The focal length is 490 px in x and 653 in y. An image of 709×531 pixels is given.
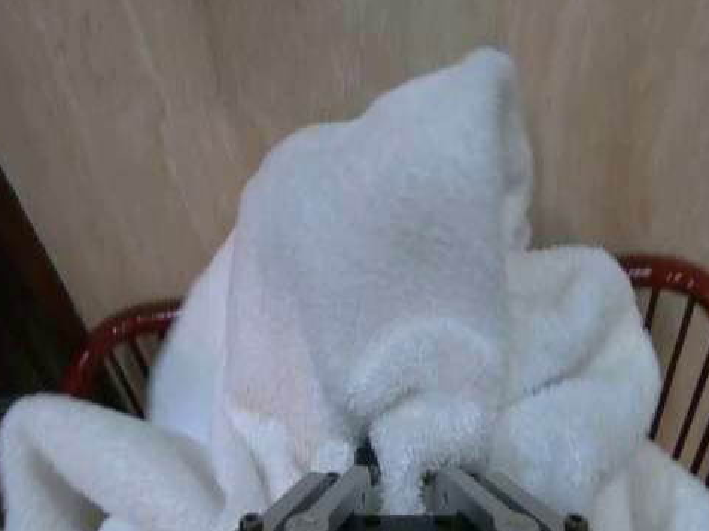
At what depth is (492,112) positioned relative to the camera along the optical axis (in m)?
0.194

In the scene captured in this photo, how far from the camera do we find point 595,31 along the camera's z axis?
0.804 ft

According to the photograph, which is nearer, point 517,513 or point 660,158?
point 517,513

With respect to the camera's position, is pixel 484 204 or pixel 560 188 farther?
pixel 560 188

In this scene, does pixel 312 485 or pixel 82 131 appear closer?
pixel 312 485

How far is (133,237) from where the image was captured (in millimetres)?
319

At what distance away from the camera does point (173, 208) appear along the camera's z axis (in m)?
0.308

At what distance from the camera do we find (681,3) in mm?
236

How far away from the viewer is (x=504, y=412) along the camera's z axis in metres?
0.186

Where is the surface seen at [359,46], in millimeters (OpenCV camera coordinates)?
(3, -85, 255)

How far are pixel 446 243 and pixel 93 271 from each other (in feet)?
0.856

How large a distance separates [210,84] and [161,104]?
31mm

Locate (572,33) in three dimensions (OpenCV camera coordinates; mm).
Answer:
(112, -89, 246)

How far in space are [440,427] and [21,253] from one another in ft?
0.931

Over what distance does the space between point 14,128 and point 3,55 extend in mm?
33

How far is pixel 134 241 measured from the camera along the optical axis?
32.0cm

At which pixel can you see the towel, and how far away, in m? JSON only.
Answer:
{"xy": [390, 324], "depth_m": 0.182}

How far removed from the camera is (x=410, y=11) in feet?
0.806
